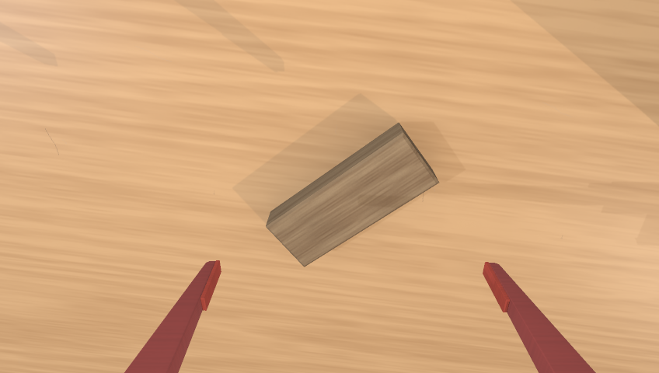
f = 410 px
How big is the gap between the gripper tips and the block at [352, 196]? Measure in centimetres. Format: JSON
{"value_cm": 5.8}
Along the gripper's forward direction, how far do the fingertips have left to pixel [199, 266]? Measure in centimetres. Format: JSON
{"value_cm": 7.8}
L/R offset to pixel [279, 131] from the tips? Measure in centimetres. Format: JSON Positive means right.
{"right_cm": -3.5}
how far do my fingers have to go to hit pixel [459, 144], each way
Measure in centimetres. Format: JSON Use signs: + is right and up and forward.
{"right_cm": 5.9, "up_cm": 2.0, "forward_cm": 7.6}
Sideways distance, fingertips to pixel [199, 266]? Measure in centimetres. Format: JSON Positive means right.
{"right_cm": -8.9}
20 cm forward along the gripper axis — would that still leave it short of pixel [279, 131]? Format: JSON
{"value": false}
